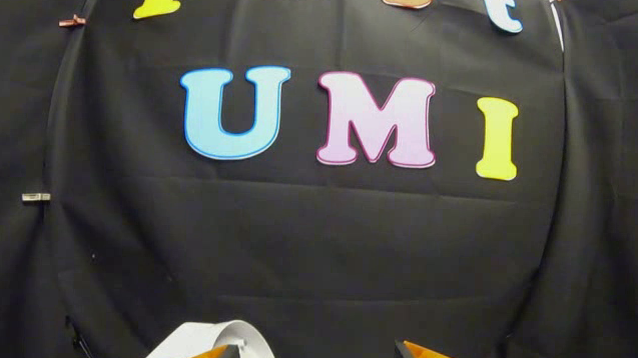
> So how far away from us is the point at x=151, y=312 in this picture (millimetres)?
~891 millimetres.
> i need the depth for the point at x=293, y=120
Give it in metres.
~0.938 metres.
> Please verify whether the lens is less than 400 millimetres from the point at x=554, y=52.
No.
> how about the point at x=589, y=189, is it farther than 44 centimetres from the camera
Yes.
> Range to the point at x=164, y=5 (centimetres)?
~91.5 centimetres.
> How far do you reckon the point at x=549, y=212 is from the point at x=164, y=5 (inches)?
~64.6 inches.
